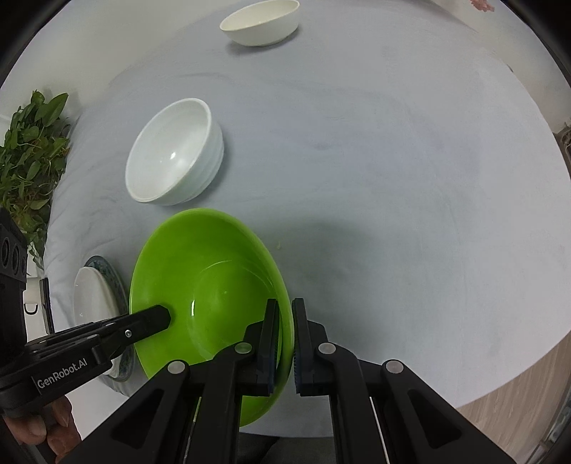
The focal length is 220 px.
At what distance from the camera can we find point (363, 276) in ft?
0.51

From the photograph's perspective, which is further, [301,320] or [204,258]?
[204,258]

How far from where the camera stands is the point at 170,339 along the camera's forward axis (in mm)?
138

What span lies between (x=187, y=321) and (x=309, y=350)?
0.12m

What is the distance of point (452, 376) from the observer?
0.13 metres

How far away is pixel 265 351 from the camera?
0.07 meters

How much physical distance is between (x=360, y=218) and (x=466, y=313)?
0.12 m

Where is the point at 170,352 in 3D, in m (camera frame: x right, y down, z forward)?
(-0.087, 0.079, 0.134)

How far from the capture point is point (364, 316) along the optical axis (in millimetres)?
154

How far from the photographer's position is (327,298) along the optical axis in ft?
0.53

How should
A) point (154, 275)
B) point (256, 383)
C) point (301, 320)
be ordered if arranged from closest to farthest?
point (256, 383) < point (301, 320) < point (154, 275)

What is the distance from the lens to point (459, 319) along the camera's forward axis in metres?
0.13

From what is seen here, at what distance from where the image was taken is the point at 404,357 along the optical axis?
14.3 cm

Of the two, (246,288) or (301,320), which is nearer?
(301,320)

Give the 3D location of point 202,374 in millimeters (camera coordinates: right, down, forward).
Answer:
(-30, 45, 64)

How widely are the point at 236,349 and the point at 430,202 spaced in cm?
17.2

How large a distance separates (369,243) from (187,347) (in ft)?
0.52
